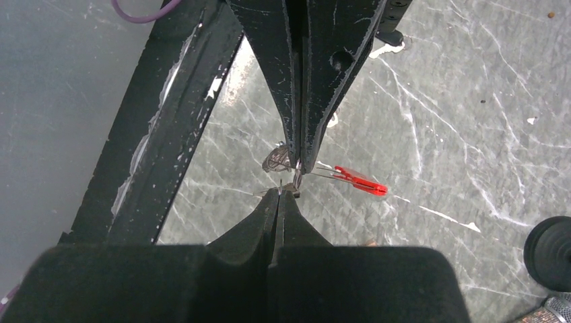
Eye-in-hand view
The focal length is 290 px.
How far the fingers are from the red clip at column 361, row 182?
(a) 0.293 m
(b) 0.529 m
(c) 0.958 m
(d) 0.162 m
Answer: a
